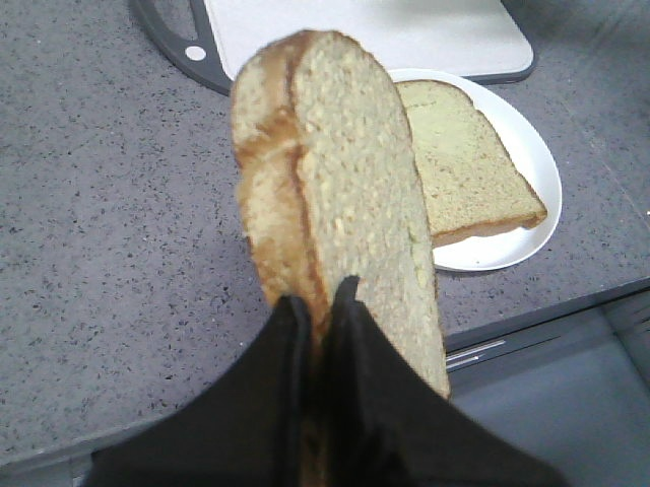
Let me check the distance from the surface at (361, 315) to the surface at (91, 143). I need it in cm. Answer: 29.1
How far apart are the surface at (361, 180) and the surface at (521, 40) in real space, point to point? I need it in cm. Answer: 42.8
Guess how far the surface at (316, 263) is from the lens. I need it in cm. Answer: 11.4
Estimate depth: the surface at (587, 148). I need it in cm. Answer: 43.9
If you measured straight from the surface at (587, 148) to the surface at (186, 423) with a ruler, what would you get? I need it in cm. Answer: 45.5
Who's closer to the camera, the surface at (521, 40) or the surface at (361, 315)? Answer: surface at (361, 315)
